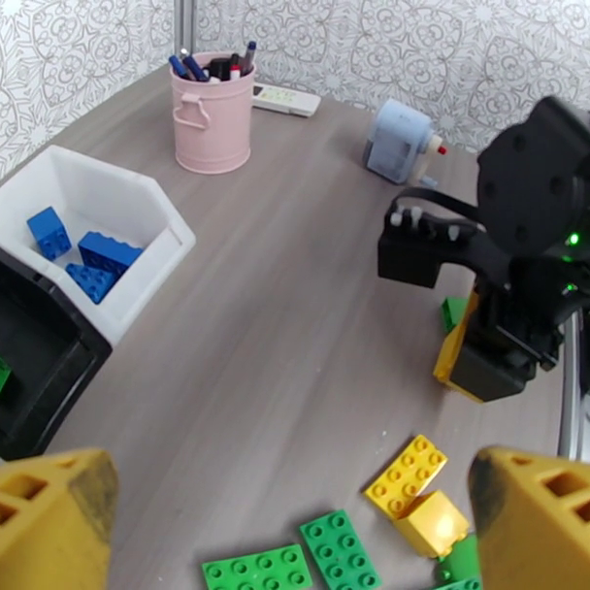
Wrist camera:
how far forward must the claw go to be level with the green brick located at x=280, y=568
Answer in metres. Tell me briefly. Approximately 0.041 m.
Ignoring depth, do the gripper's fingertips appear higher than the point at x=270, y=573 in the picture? Yes.
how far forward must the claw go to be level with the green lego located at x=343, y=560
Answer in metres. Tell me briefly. Approximately 0.046 m.
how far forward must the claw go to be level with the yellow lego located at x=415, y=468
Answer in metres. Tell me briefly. Approximately 0.110 m.
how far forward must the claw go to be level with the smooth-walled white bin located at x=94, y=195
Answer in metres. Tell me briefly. Approximately 0.290 m.
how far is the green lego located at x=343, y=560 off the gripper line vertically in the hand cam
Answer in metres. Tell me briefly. 0.169 m down in the tool frame.
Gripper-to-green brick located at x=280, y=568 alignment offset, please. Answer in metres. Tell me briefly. Slide 0.005 m left and 0.166 m down.
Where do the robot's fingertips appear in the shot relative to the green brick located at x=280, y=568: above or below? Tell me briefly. In the shot, the robot's fingertips are above the green brick located at x=280, y=568.
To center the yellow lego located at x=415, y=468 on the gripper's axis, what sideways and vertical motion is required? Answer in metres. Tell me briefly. The gripper should go 0.093 m right and 0.155 m down.
